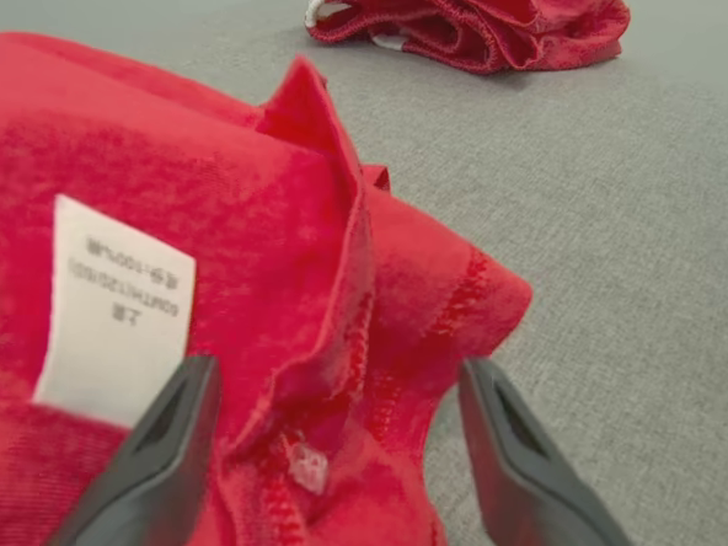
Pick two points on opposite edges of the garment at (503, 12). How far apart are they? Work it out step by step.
True size ≈ 20.2 cm
Edge pixels: (306, 12), (629, 12)
Apparent size = 629 - 306 = 323 px
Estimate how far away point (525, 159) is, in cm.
27.1
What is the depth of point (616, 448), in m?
0.163
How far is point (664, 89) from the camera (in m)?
0.356
